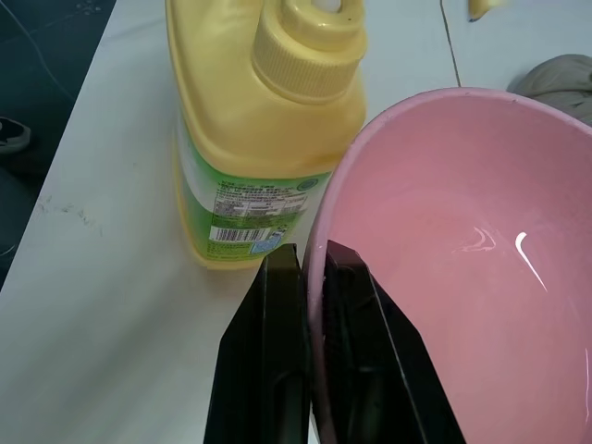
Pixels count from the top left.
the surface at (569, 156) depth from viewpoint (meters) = 0.120
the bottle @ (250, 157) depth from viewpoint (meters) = 0.118
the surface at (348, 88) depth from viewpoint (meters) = 0.109
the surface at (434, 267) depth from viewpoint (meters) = 0.138
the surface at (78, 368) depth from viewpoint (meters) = 0.187
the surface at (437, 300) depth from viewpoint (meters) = 0.137
